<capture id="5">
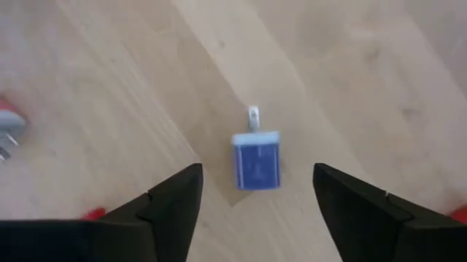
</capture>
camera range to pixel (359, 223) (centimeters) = 7.2
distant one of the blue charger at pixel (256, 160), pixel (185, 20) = pixel (185, 20)
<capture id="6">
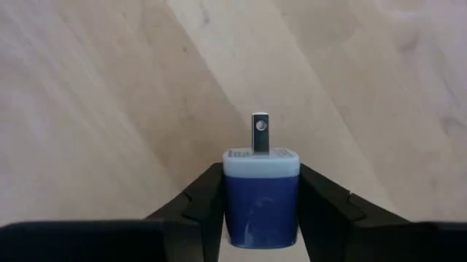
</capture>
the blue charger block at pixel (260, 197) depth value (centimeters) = 8.6
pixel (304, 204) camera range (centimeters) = 8.7
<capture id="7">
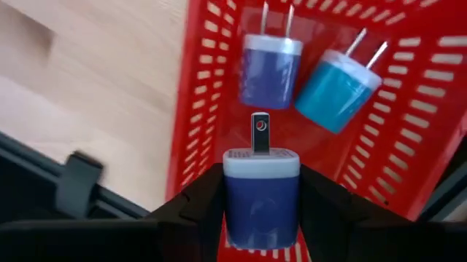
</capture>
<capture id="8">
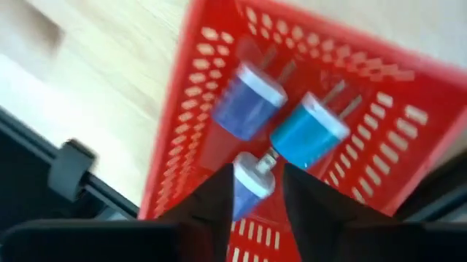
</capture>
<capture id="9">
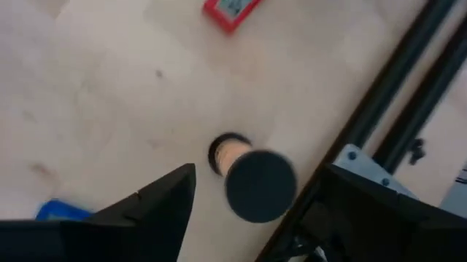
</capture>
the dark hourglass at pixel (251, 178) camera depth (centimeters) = 13.9
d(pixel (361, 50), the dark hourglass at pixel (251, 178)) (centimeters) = 23.2
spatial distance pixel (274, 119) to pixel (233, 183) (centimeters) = 13.3
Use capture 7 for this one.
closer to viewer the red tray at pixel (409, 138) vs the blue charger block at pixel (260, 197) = blue charger block
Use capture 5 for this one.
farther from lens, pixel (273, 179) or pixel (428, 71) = pixel (428, 71)
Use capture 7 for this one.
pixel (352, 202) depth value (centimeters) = 6.8
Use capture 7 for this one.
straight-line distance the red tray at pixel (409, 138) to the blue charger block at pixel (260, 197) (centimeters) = 8.4
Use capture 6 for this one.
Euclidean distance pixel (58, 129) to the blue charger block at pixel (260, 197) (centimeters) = 10.5
